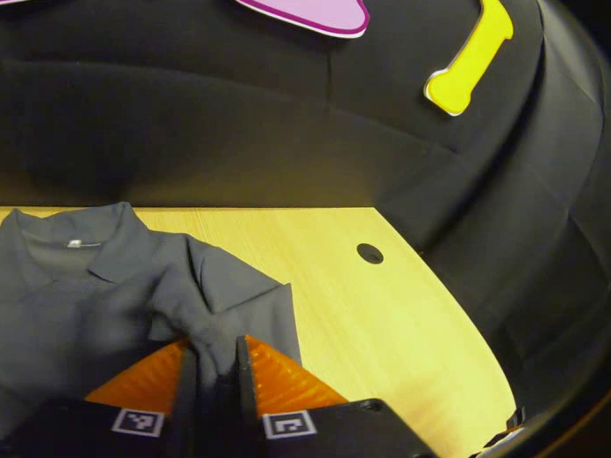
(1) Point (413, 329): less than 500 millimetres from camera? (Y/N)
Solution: Y
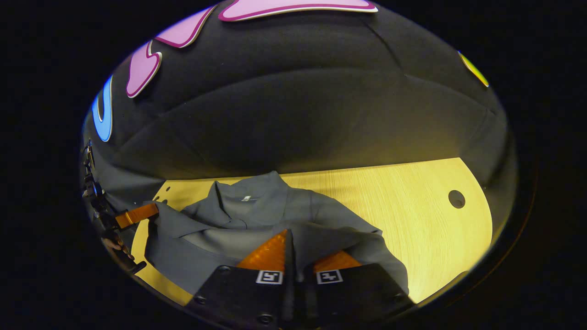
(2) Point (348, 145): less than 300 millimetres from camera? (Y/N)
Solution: Y
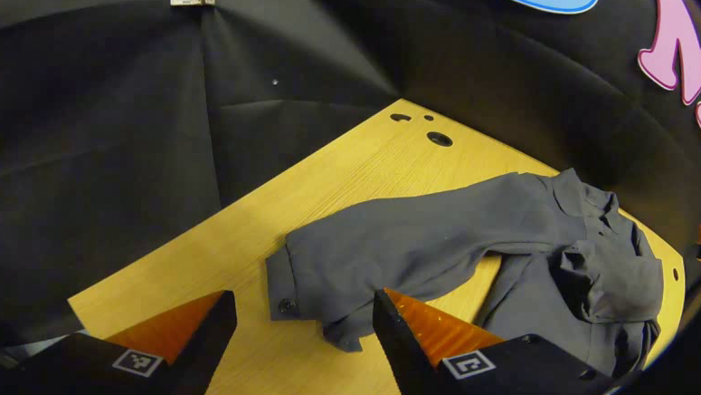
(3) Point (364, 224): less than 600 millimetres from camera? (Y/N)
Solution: Y
